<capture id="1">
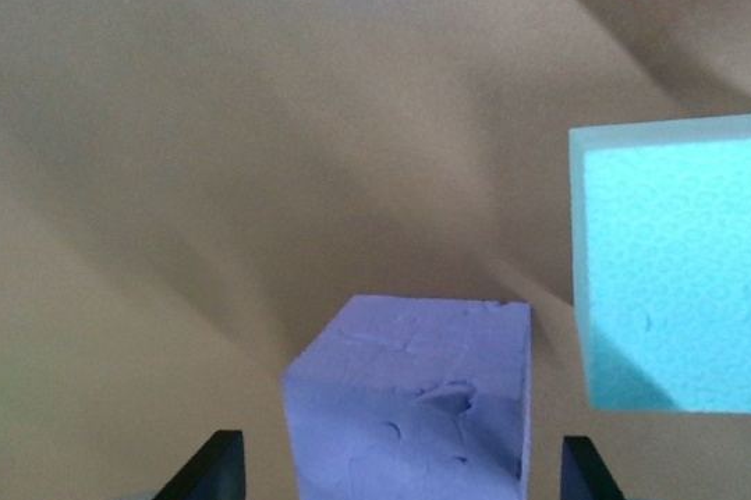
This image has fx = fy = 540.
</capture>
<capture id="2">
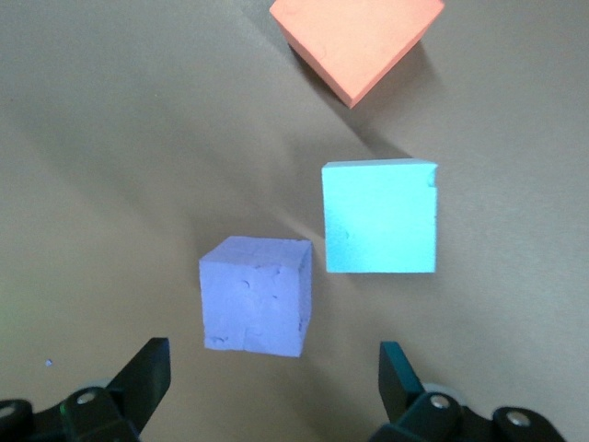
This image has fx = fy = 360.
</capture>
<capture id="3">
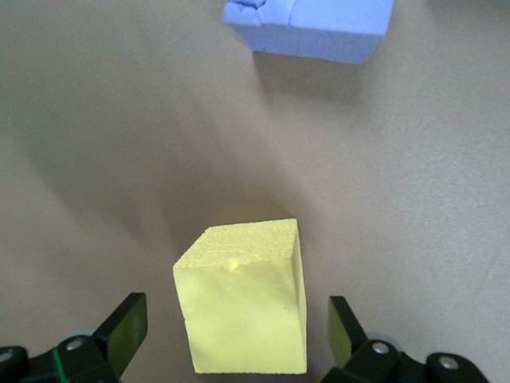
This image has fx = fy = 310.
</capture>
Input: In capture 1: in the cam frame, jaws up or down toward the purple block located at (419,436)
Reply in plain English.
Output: I'd say up.
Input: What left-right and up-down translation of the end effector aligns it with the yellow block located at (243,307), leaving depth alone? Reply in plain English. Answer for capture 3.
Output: The offset is 0.4 centimeters to the right and 1.0 centimeters up.
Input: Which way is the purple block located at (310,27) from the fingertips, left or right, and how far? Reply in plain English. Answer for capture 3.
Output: About 3.0 centimeters to the right, I think.
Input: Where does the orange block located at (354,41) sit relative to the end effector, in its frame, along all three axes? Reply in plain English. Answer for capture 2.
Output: Should be 3.8 centimeters to the right, 15.0 centimeters up and 2.2 centimeters forward.
